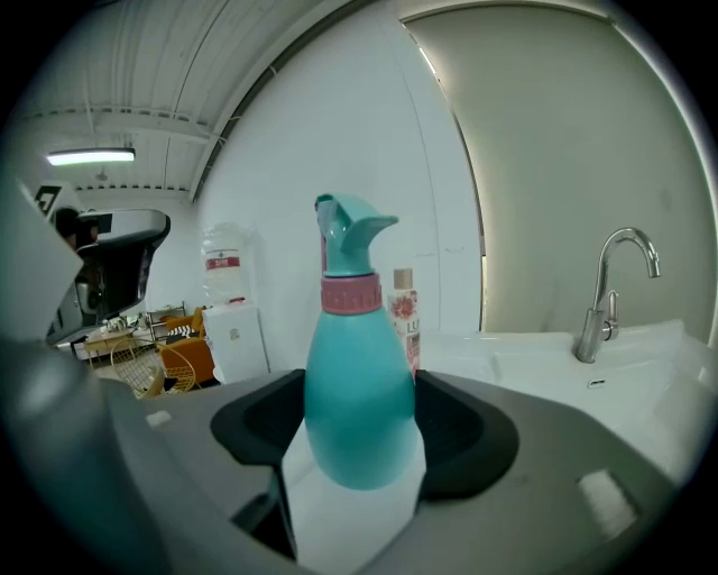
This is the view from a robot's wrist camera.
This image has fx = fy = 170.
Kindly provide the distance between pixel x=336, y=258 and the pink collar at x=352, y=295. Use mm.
18
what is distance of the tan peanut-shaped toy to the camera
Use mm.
not in frame
